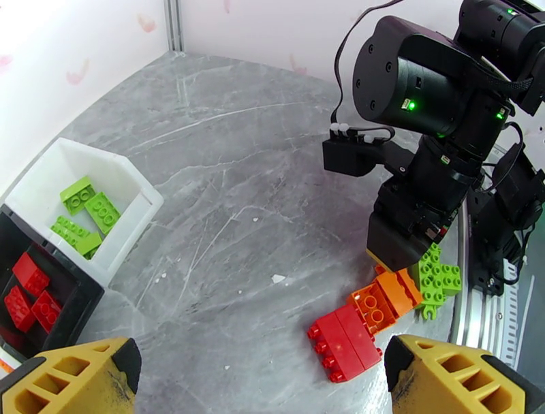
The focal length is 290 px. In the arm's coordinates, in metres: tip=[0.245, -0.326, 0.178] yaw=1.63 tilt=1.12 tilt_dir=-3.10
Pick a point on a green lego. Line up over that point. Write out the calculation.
Green lego: at (74, 197)
Going straight down, the gripper lands at: (259, 381)
Error right in the picture ~ -0.241 m
Error up in the picture ~ 0.187 m
Picture right, in the arm's axes = (cos(yaw), sin(yaw)) = (cos(1.63), sin(1.63)) = (-0.059, 0.998)
Picture up, in the arm's axes = (-sin(yaw), cos(yaw)) = (-0.998, -0.059)
Move = error right * picture right + error up * picture up = -0.241 * (-0.059, 0.998) + 0.187 * (-0.998, -0.059) = (-0.172, -0.252) m
Target = tip + move = (0.245, -0.326) + (-0.172, -0.252) = (0.073, -0.578) m
Distance to move = sqrt((-0.172)**2 + (-0.252)**2) = 0.305 m
Lined up before the move (within 0.02 m)? 0.305 >= 0.02, so no
